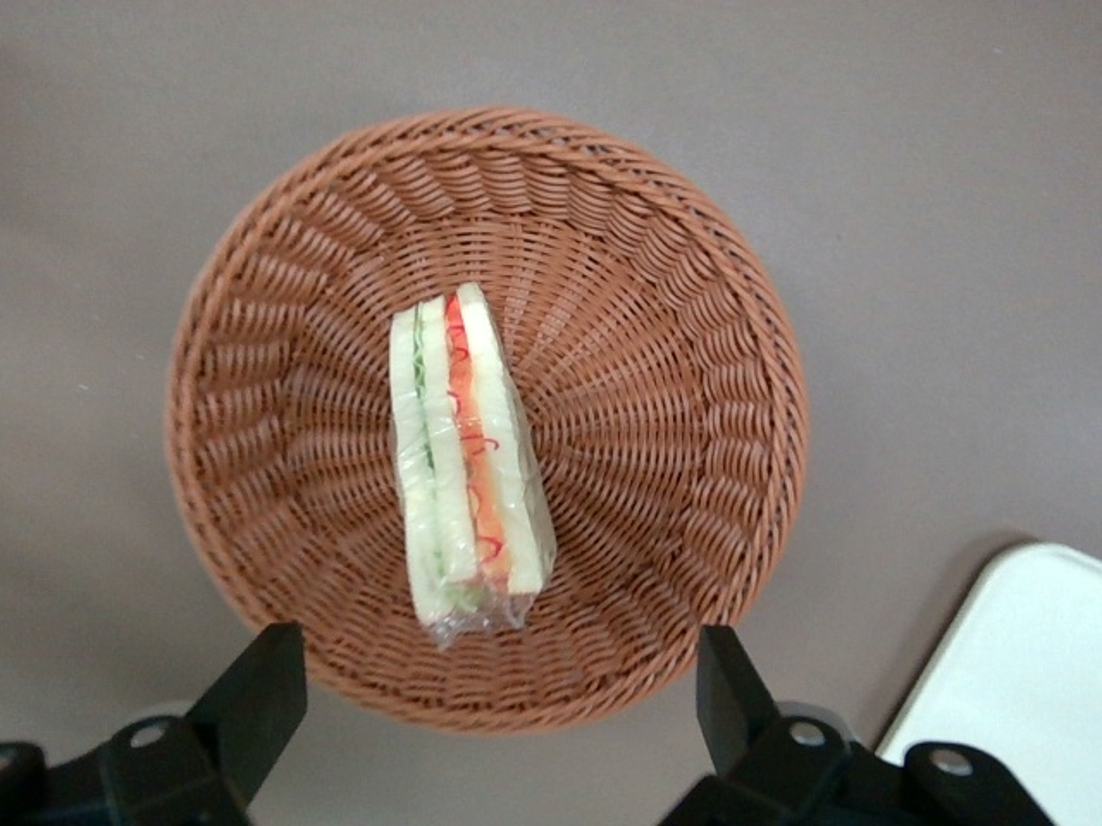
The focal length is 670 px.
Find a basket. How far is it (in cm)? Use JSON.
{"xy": [278, 291], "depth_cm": 31.2}
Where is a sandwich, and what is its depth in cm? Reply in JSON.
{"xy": [465, 462], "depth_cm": 26.1}
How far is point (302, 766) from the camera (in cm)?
39.6
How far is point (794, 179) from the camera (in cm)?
33.1
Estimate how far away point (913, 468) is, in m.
0.36
